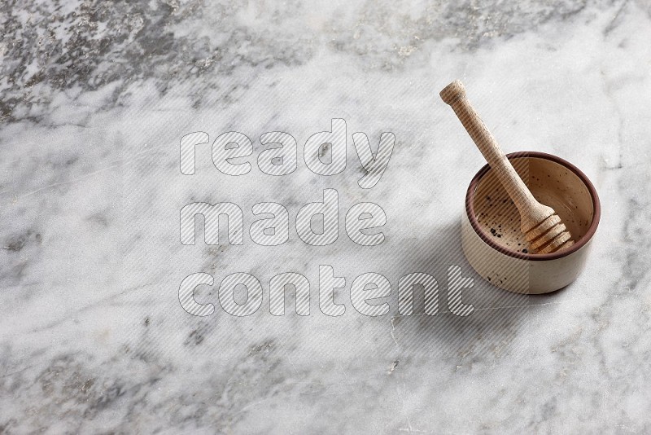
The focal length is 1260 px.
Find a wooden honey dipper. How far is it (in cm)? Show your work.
Position in the image: (520, 194)
Opposite edges: (448, 85), (557, 249)
Size in the image = √((557 - 448)² + (249 - 85)²) = 197 px
Physical size ≈ 12.5 cm
Depth = focal length × physical size / size in the image = 1260 × 12.5 / 197 = 79.9 cm
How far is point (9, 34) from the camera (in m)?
0.96
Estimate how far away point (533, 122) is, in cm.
90.1
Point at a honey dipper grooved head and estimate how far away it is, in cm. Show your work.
Position in the image: (548, 236)
Opposite edges: (527, 240), (569, 231)
Size in the image = √((569 - 527)² + (240 - 231)²) = 43 px
Physical size ≈ 2.7 cm
Depth = focal length × physical size / size in the image = 1260 × 2.7 / 43 = 79.1 cm
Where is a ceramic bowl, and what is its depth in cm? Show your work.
Position in the image: (504, 225)
Opposite edges: (479, 274), (582, 173)
Size in the image = √((582 - 479)² + (274 - 173)²) = 144 px
Physical size ≈ 9.4 cm
Depth = focal length × physical size / size in the image = 1260 × 9.4 / 144 = 82.2 cm
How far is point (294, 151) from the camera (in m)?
0.90
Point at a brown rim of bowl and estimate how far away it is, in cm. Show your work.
Position in the image: (527, 255)
Opposite edges: (465, 206), (600, 211)
Size in the image = √((600 - 465)² + (211 - 206)²) = 135 px
Physical size ≈ 8.6 cm
Depth = focal length × physical size / size in the image = 1260 × 8.6 / 135 = 80.3 cm
